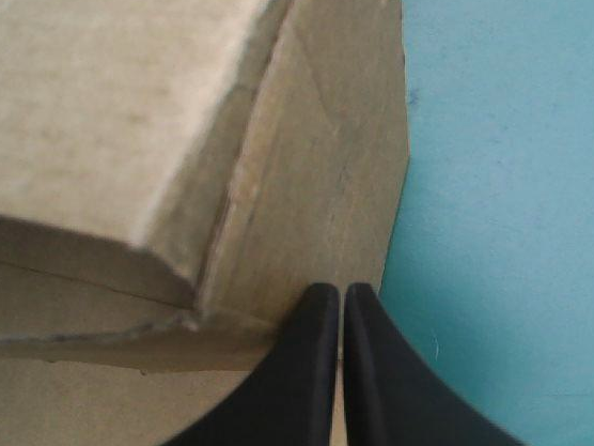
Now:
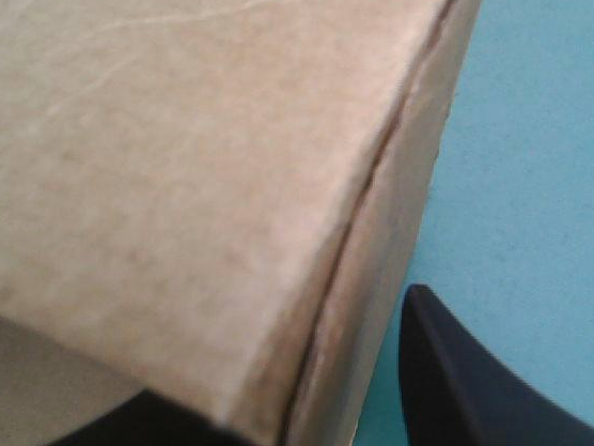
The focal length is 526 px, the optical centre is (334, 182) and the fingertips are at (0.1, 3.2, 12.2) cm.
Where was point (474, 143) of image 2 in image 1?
[451, 38]
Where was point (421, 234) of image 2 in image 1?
[413, 137]
